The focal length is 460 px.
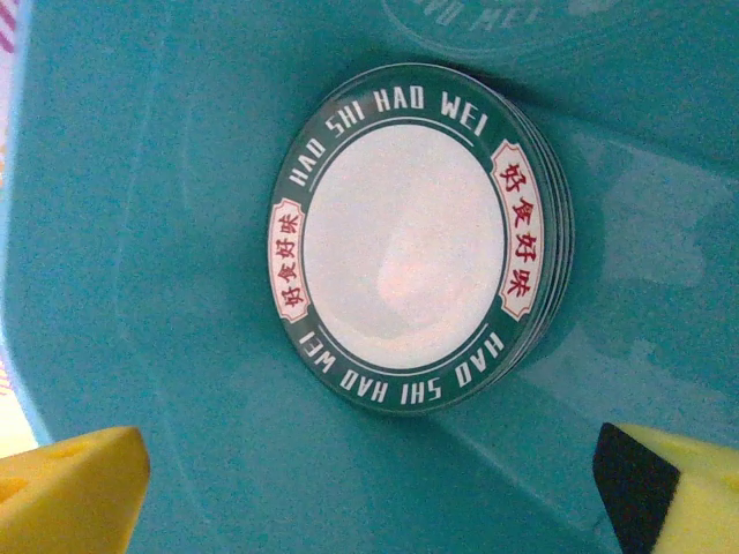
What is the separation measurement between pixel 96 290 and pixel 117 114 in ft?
0.304

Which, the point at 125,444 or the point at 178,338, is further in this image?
the point at 178,338

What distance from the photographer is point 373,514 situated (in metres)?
0.204

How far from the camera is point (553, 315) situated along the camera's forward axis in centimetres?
22.3

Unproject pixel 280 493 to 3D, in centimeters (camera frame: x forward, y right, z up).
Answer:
(19.5, -3.6, -9.3)

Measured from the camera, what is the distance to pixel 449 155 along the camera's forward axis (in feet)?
0.757

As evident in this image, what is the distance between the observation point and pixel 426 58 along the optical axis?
0.745 ft

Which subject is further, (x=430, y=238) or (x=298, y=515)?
(x=430, y=238)

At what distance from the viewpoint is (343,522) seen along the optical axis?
195mm

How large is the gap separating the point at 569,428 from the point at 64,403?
0.775ft

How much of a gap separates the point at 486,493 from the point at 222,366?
15.7 centimetres

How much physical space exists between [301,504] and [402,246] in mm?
140

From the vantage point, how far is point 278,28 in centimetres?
23.6

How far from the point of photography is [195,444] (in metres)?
0.200

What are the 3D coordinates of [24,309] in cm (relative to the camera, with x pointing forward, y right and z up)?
(22.1, -16.7, -1.5)

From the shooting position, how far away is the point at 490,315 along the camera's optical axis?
21.8 centimetres

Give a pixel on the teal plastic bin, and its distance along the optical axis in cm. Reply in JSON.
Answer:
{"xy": [139, 230], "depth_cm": 25.1}
